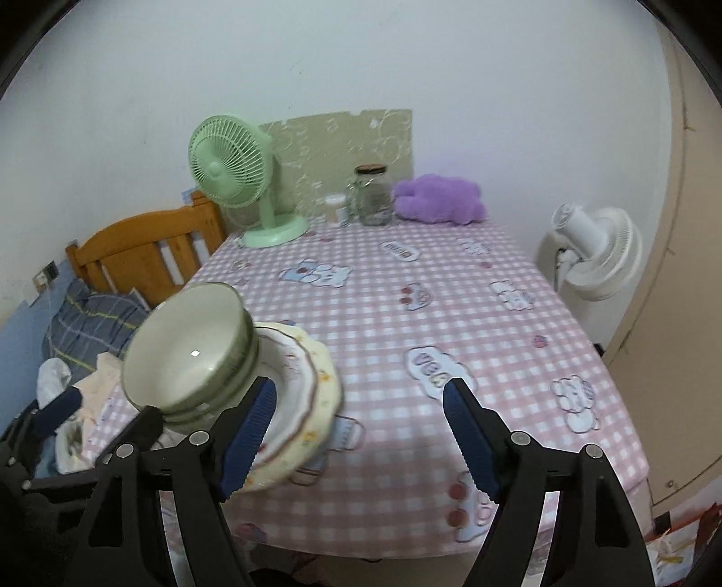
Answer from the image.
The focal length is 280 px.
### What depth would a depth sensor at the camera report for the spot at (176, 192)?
67.5 cm.

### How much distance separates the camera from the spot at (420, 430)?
24.5 cm.

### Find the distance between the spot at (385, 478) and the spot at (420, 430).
5.9 cm.

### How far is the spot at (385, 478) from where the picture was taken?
21.1 cm.

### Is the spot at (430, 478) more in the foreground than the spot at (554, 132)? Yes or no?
Yes.

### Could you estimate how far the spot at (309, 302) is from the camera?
42.3 cm.

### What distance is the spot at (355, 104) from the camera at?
54.7 cm.

